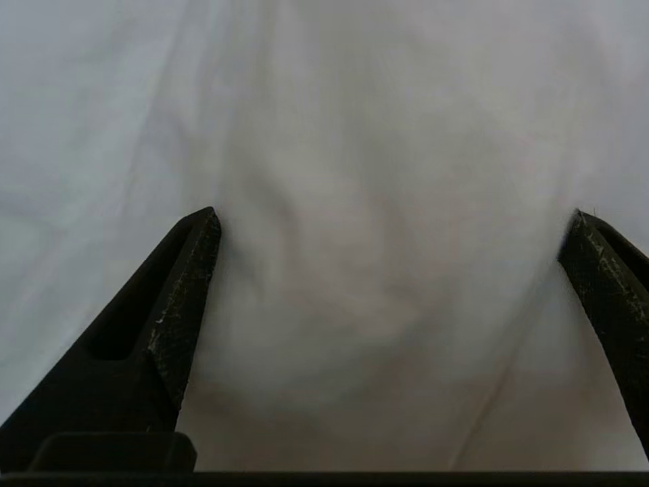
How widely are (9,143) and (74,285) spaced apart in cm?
5.2

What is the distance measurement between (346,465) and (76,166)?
12.3cm

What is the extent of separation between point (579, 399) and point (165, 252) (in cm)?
11.8

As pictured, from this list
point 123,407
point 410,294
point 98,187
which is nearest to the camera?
point 123,407

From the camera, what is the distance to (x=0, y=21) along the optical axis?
15.1 cm

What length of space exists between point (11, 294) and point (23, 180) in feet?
0.120

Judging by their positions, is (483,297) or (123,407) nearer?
(123,407)

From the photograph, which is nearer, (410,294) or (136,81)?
(410,294)

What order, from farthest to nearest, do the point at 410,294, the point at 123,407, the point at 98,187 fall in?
the point at 98,187 > the point at 410,294 > the point at 123,407

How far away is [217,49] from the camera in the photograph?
13.8cm

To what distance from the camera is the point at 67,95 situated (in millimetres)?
148

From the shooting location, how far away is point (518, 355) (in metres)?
0.122

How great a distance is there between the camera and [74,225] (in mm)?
144

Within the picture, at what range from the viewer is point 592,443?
117 mm

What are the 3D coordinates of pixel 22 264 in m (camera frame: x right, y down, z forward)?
(-0.095, 0.007, 0.147)

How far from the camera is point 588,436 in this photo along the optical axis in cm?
11.7

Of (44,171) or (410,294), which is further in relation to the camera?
(44,171)

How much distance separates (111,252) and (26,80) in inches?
2.55

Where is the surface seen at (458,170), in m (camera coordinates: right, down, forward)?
(0.038, -0.021, 0.122)

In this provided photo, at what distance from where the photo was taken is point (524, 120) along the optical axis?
12.0 centimetres

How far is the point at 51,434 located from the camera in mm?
66

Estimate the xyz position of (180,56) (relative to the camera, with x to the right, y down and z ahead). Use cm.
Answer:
(-4.5, -5.9, 14.2)

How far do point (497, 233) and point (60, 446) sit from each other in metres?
0.105
